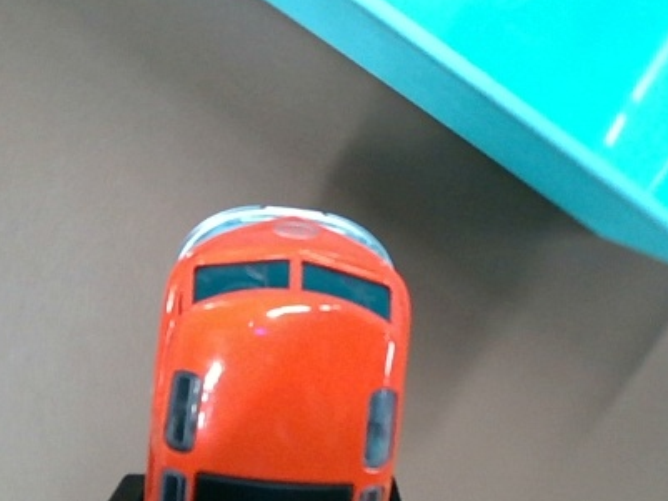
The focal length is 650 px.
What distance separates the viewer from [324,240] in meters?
0.119

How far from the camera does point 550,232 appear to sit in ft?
0.885

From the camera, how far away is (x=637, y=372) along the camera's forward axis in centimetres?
28.2

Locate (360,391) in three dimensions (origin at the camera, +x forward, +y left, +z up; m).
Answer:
(0.105, -0.004, -0.023)

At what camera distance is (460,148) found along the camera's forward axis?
26.1 cm

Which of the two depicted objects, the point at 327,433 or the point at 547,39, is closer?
the point at 327,433

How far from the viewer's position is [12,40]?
0.237 metres

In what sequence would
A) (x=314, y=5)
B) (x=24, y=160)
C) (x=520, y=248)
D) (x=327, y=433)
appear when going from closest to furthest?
(x=327, y=433) < (x=314, y=5) < (x=24, y=160) < (x=520, y=248)

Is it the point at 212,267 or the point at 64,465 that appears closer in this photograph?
the point at 212,267

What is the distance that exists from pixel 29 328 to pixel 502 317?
0.193 meters

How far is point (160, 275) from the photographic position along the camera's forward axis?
0.254 m

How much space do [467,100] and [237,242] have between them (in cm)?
9.7

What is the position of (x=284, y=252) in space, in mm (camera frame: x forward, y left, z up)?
(113, 9, 0)

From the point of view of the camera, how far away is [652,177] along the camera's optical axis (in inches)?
10.59

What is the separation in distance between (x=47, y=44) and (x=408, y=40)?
0.151 m

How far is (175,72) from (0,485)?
0.601ft

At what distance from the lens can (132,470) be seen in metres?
0.262

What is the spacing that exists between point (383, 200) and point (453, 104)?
0.064m

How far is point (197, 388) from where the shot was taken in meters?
0.103

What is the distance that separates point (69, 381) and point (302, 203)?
0.119m

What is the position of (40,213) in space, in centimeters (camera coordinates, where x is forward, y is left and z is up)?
(24.6, 11.4, 1.4)

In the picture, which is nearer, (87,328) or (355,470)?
(355,470)

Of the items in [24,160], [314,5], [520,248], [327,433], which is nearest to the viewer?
[327,433]
